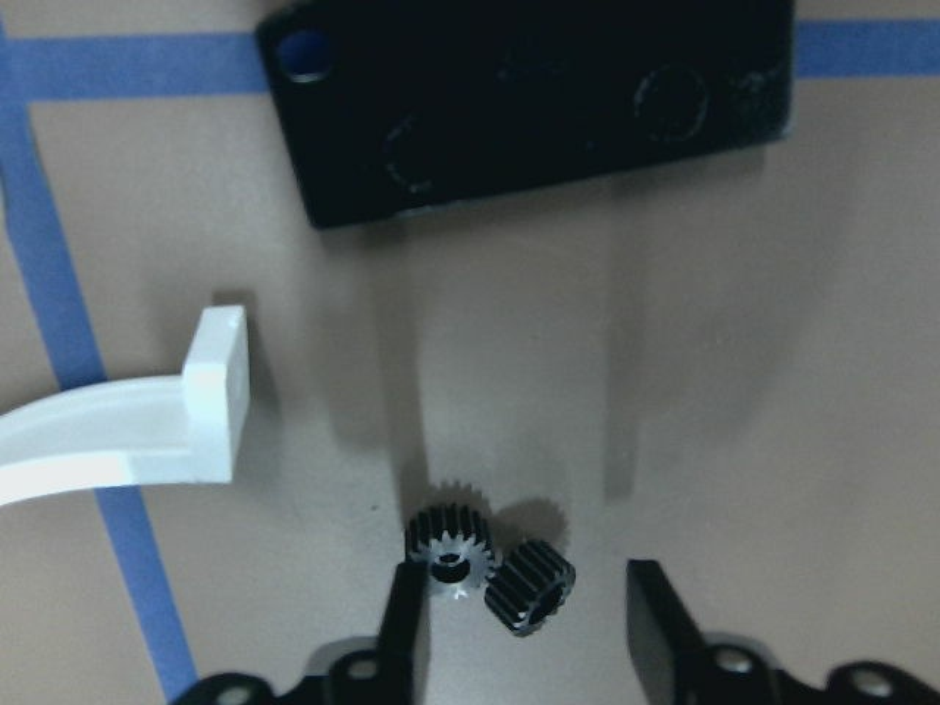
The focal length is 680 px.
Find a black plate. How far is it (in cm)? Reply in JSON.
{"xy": [529, 103], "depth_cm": 11.5}
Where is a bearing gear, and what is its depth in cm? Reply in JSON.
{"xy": [451, 539], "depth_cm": 16.1}
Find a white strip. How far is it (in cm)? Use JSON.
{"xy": [163, 426], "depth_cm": 13.0}
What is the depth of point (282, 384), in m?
0.15
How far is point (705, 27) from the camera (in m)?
0.11
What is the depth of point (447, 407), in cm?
15.4
